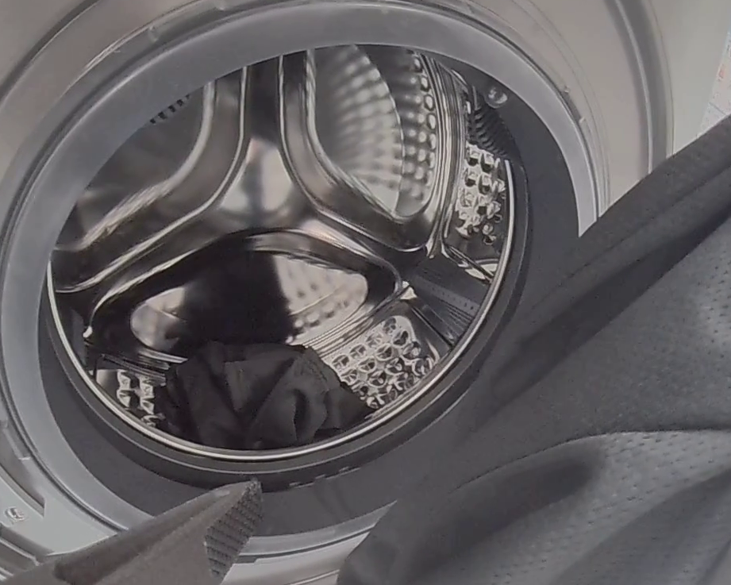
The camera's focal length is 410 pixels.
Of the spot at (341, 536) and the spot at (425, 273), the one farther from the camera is the spot at (425, 273).
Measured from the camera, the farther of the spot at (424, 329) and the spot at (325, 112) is the spot at (424, 329).
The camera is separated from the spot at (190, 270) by 18.0 inches.
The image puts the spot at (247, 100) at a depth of 15.0 inches.
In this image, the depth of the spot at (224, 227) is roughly 17.2 inches.
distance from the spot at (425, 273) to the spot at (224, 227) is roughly 10.4 inches
